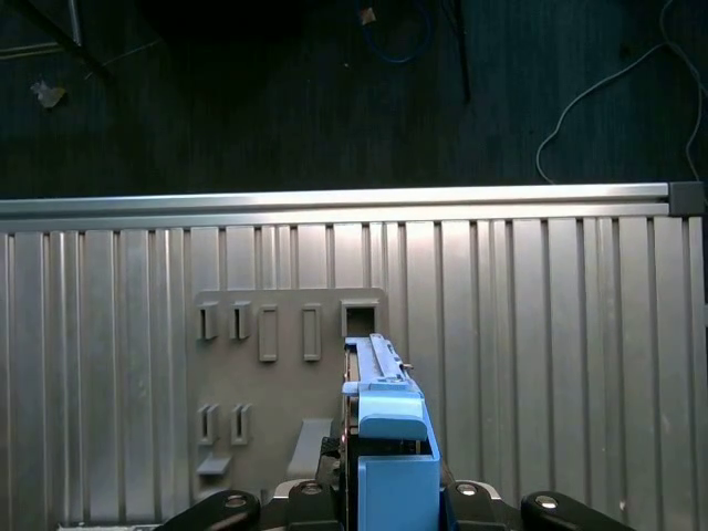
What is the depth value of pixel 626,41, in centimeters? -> 132.1 centimeters
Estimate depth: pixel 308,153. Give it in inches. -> 51.1 inches
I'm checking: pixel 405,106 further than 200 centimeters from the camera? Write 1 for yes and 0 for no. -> 0
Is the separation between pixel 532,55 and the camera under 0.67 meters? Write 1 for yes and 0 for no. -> 0
